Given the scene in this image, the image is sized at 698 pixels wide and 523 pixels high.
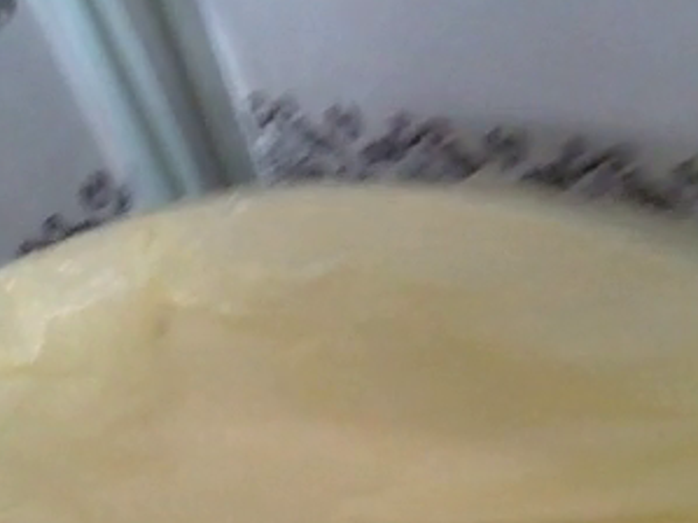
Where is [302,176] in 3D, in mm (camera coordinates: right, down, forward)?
(-19, -32, 364)

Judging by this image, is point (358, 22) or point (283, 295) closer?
point (283, 295)

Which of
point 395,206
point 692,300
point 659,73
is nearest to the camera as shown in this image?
point 692,300

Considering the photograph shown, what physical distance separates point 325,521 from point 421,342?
80 mm

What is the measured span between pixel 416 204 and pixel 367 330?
0.038 metres

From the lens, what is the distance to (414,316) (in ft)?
0.683

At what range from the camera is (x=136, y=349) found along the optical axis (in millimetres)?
223

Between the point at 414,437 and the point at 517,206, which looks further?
the point at 414,437

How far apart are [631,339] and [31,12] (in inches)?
8.85

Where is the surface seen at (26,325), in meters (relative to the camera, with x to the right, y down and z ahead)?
(-0.075, 0.015, 0.208)

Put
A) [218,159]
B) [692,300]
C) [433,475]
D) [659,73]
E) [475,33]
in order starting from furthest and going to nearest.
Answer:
[218,159] > [475,33] > [659,73] > [433,475] > [692,300]

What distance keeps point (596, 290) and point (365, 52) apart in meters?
0.152

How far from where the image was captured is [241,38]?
1.079ft

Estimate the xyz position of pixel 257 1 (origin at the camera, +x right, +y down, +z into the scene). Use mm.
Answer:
(-30, -84, 312)

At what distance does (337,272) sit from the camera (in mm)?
206

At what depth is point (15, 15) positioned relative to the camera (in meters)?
0.301

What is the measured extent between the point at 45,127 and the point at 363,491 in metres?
0.171

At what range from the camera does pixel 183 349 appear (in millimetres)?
227

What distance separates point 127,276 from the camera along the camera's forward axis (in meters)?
0.211

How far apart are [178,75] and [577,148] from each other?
141 mm

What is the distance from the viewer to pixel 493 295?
0.194 metres

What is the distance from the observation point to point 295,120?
344 mm

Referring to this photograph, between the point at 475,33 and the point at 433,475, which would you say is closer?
the point at 433,475
